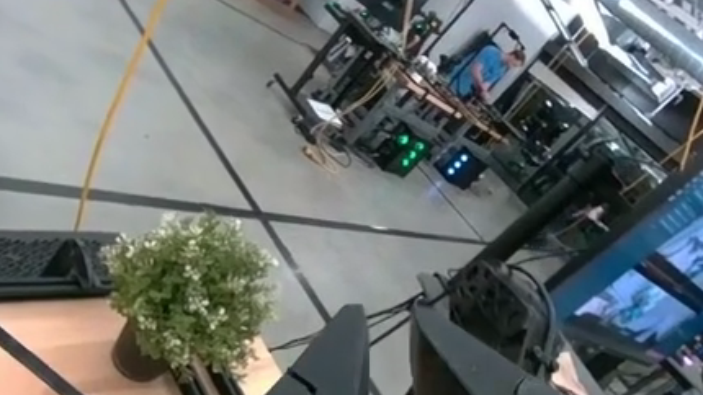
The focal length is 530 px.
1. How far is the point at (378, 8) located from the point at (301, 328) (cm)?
296.5 cm
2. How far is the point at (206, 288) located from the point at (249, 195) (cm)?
252.6 cm
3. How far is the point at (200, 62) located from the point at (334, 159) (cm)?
127.0 cm
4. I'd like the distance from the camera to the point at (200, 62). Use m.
4.011 m
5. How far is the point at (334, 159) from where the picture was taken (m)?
4.386 m
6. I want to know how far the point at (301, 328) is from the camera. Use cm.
239.4 cm
